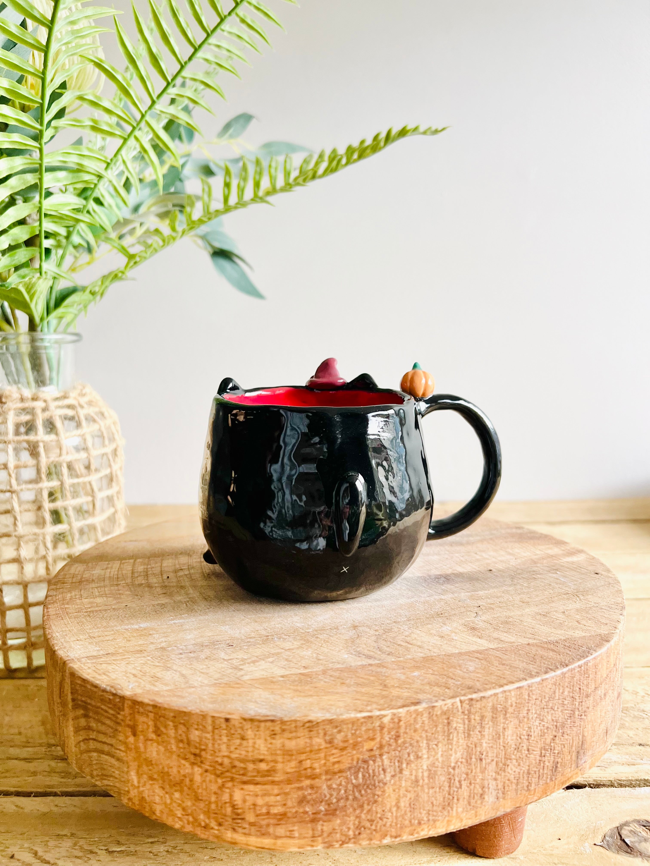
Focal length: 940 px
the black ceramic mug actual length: 12 centimeters
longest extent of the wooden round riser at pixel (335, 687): 20 centimeters
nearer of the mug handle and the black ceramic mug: the black ceramic mug
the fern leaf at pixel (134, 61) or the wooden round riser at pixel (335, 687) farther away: the fern leaf
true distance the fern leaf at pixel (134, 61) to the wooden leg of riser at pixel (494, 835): 38 centimeters
